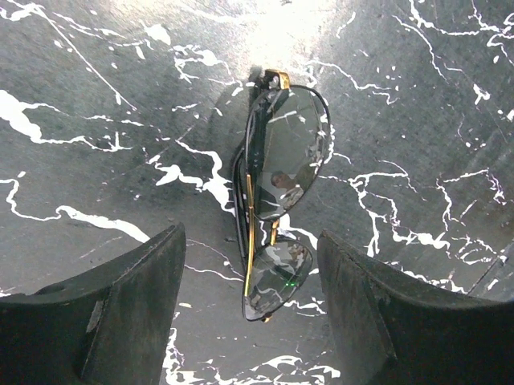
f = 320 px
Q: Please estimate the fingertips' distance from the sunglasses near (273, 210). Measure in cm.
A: 1.7 cm
